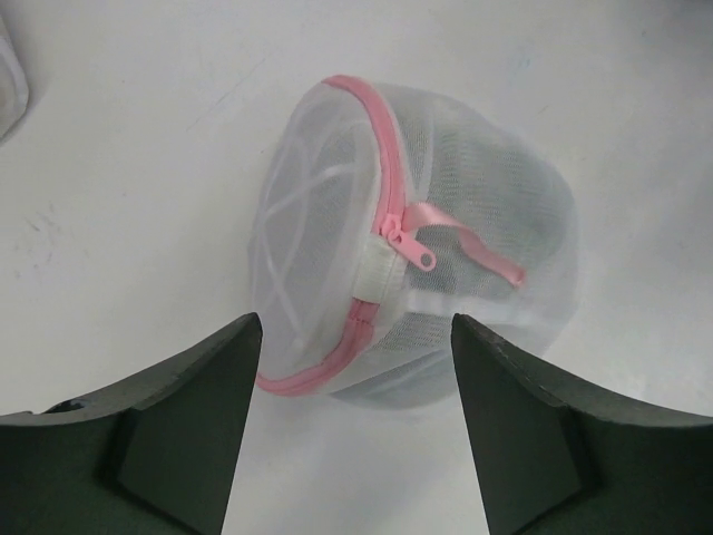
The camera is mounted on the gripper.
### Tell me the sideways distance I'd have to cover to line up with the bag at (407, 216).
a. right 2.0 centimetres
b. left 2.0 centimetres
a

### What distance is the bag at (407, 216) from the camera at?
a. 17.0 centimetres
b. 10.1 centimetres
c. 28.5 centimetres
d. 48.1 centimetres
a

